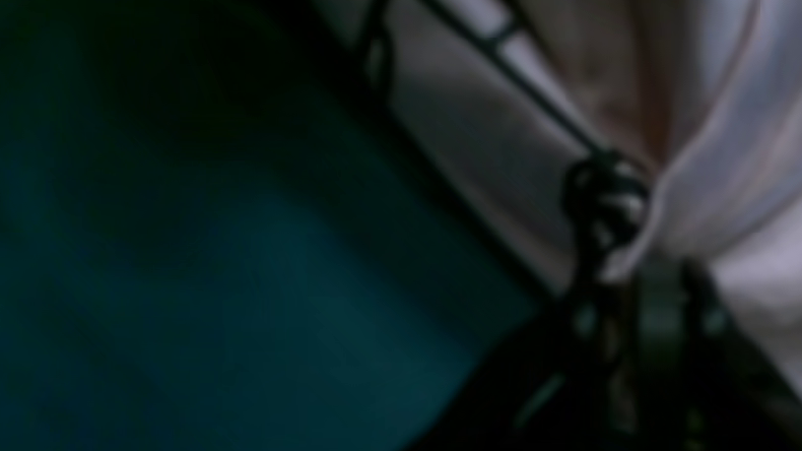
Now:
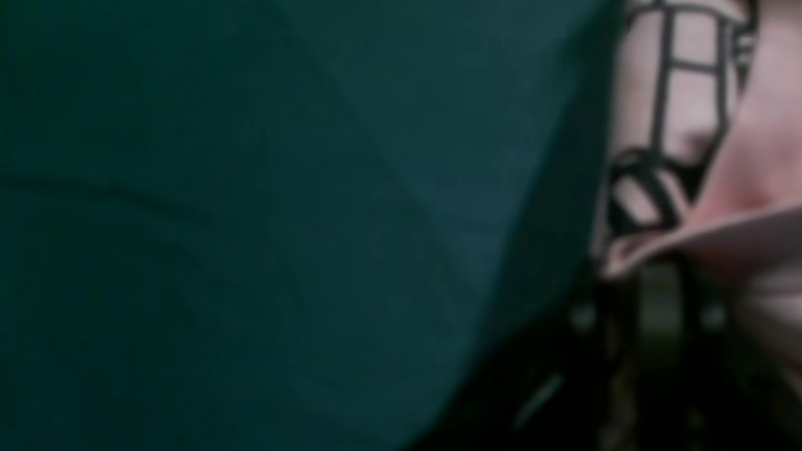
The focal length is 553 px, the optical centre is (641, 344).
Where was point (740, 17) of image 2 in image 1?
out of view
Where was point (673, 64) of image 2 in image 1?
out of view
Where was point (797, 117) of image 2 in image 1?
out of view
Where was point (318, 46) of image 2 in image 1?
out of view
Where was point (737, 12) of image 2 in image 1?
out of view
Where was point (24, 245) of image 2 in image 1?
out of view
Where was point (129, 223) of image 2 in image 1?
out of view
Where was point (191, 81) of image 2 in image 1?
out of view
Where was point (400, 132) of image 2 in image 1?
out of view
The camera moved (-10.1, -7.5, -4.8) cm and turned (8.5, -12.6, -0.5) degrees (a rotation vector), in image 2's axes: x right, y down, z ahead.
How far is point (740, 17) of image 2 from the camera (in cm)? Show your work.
In image 1: out of view, so can't triangulate
Estimated depth ≈ 14.4 cm
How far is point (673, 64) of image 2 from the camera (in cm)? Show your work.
In image 1: out of view, so can't triangulate
Estimated depth ≈ 13.9 cm
